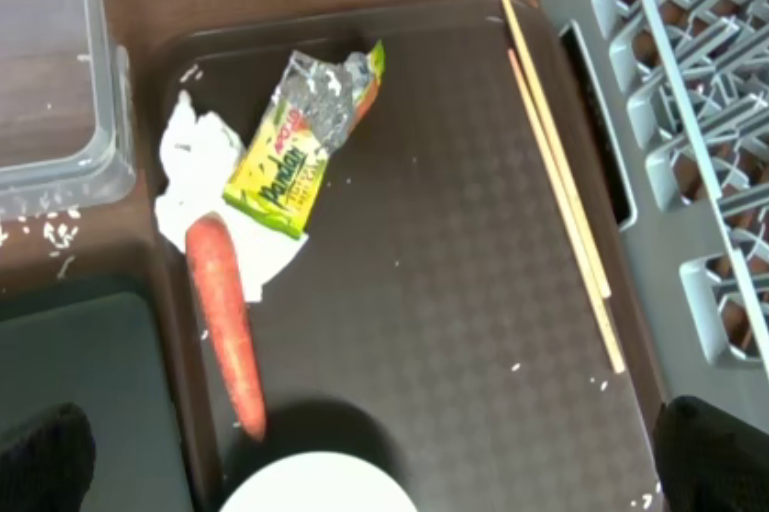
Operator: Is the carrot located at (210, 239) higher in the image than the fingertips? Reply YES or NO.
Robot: YES
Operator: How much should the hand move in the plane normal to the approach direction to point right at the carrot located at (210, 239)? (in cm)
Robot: 9.8 cm to the left, 9.5 cm down
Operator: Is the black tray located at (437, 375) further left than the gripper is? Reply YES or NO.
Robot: NO
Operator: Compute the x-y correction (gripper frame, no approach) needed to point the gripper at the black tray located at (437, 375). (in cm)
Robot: 4.0 cm to the right, 18.5 cm down
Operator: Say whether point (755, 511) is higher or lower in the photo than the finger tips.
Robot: lower
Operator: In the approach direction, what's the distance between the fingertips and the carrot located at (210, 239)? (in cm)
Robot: 24.4 cm
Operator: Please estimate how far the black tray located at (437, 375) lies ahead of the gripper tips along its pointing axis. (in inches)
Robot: 9.0 in
